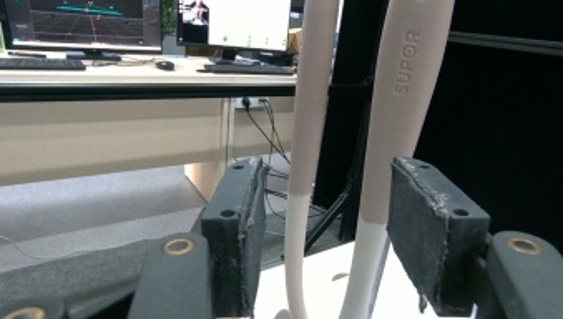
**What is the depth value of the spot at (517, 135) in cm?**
112.4 centimetres.

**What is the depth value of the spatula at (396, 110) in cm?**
13.8 centimetres.

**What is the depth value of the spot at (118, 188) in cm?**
211.7 centimetres.

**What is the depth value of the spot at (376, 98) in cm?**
14.3 centimetres.

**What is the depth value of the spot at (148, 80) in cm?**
104.9 centimetres.

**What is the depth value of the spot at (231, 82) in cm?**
115.6 centimetres.

